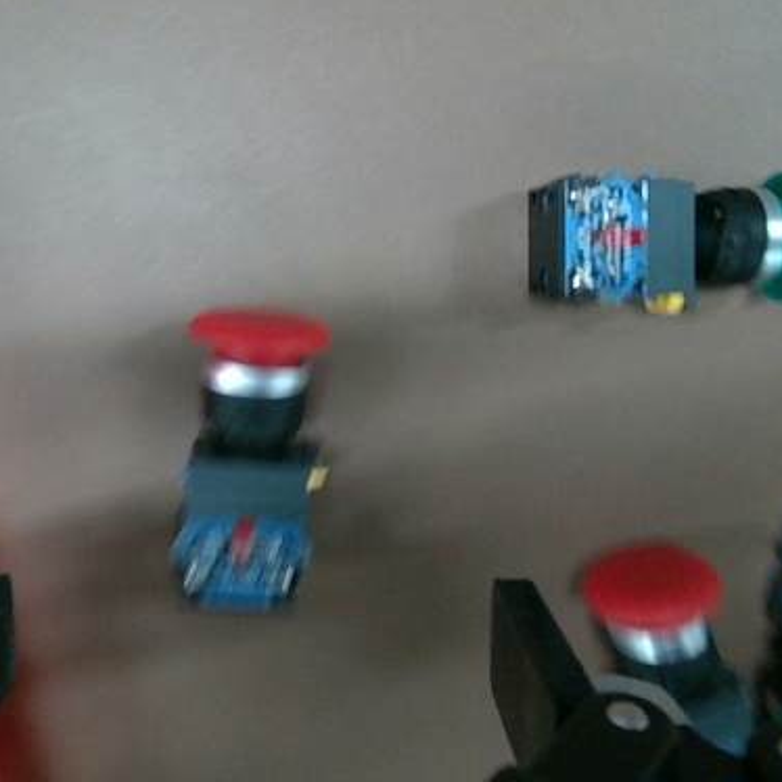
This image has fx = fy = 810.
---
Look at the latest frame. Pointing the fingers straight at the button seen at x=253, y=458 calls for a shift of 4 mm to the left and 10 mm up.
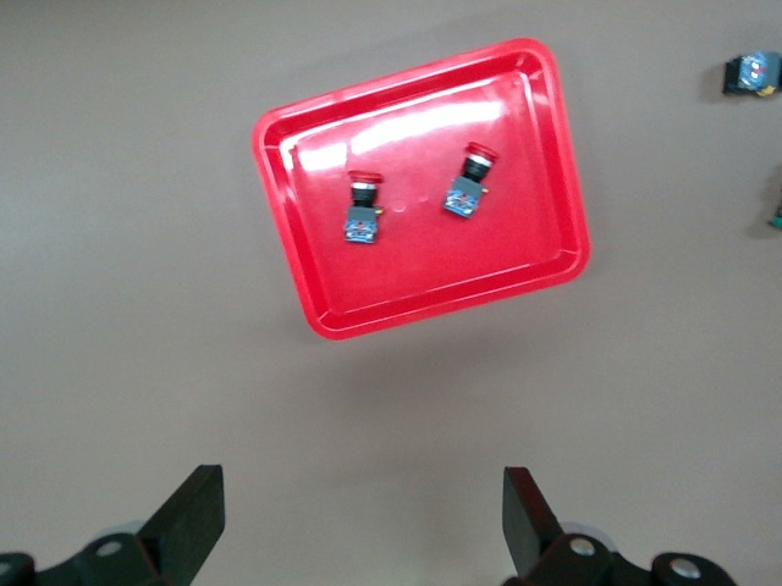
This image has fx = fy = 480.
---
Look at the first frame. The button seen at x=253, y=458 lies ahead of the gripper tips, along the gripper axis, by 63 mm.
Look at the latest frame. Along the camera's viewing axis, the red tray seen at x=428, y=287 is 567 mm out.
